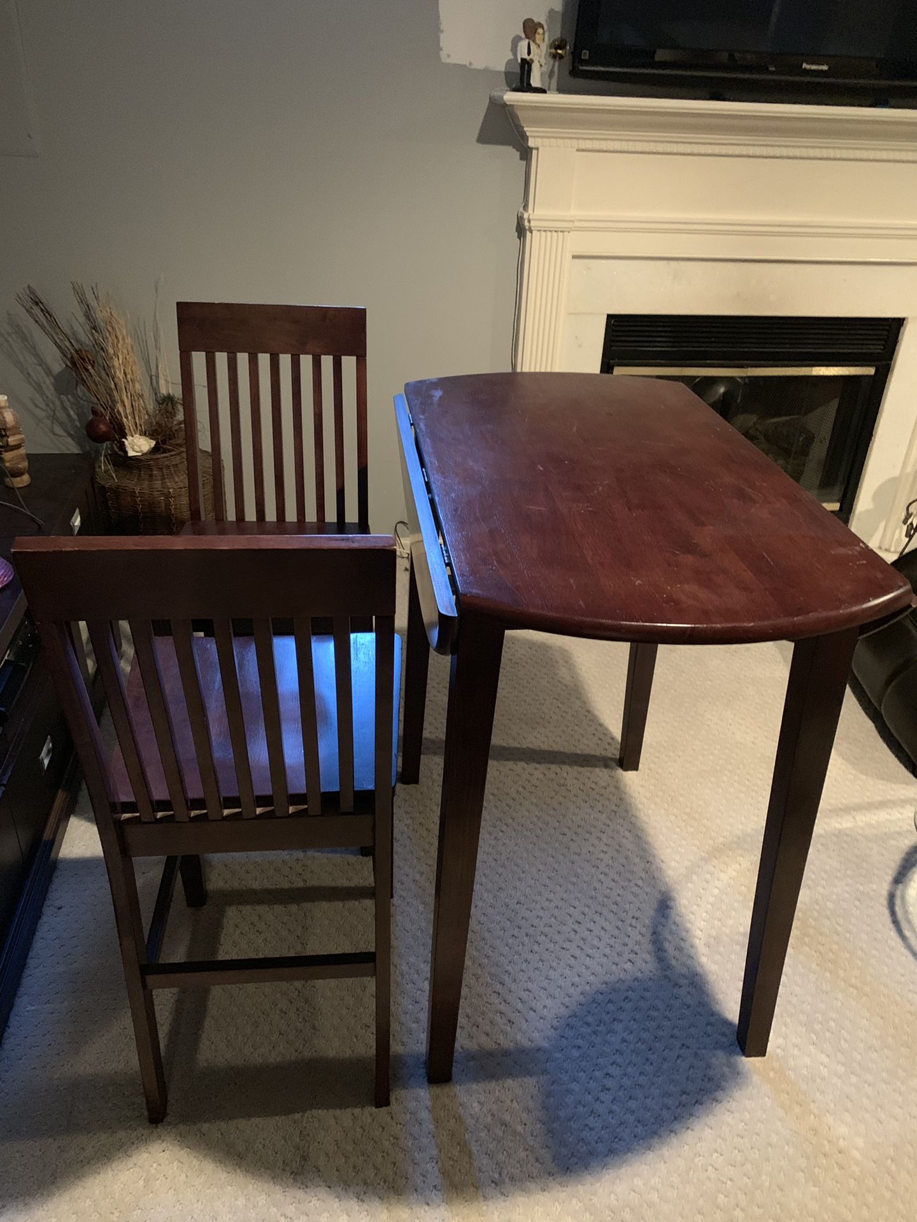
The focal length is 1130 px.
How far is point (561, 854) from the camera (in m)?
2.488
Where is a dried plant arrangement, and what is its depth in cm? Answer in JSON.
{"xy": [107, 373], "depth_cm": 311.9}
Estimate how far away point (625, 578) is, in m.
1.719
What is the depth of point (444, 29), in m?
2.969
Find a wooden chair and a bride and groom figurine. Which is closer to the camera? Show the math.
Wooden chair: at (229, 731), depth ≈ 169.1 cm
Bride and groom figurine: at (531, 56), depth ≈ 298.0 cm
Compare the depths: 169.1 < 298.0
Closer: wooden chair
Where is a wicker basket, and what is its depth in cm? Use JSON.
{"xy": [151, 490], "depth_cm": 304.5}
